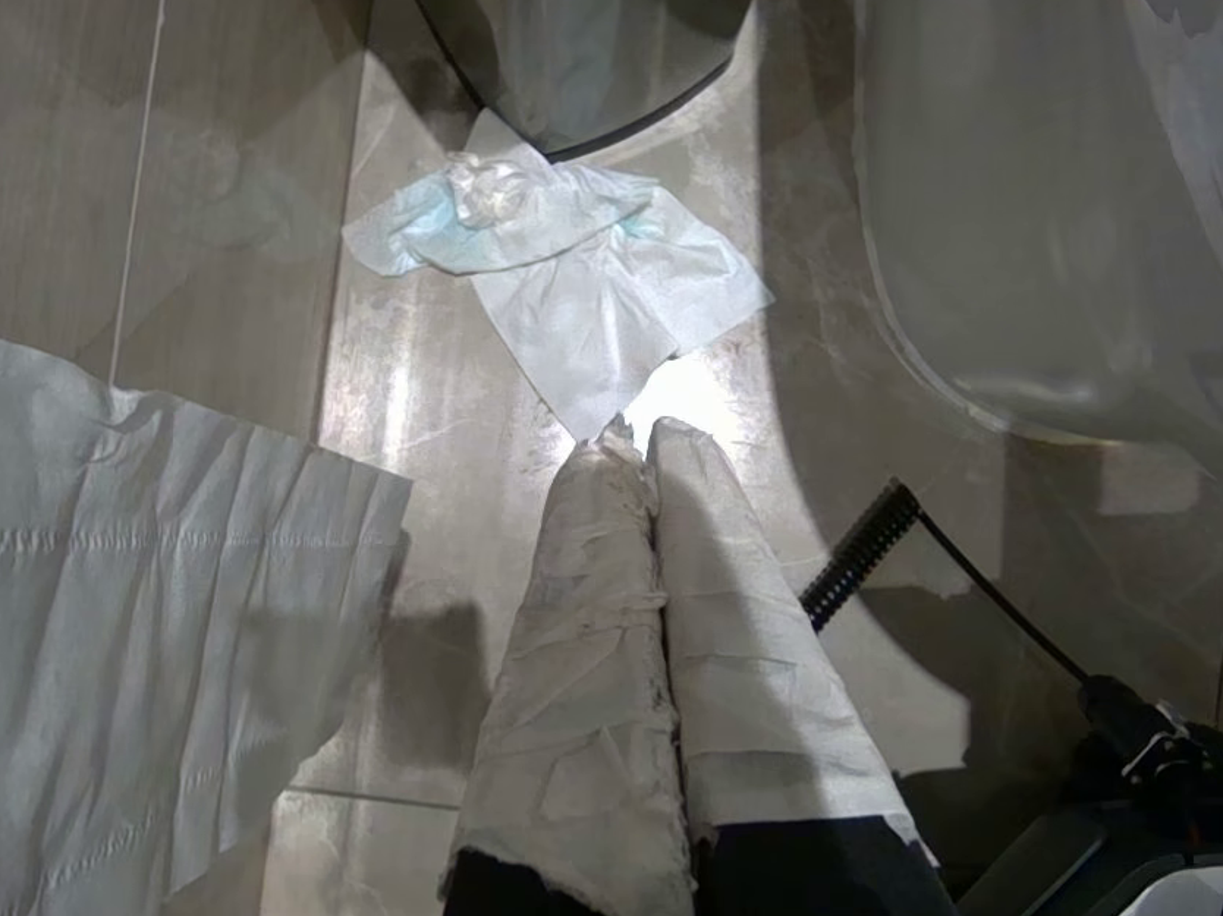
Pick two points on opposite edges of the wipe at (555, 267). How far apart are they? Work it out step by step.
Physical span ≈ 13.5 cm
Endpoints: (501, 334), (631, 175)
Span in pixels = √((631 − 501)² + (334 − 175)²) = 205 px
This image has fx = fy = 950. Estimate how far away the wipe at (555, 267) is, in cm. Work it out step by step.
Depth = focal length × physical span / span in pixels = 950 × 13.5 / 205 = 62.6 cm
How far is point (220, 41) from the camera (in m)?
0.417
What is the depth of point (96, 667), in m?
0.147
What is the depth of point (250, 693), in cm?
22.6
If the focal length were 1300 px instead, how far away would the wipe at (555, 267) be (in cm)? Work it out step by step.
Depth = focal length × physical span / span in pixels = 1300 × 13.5 / 205 = 85.6 cm
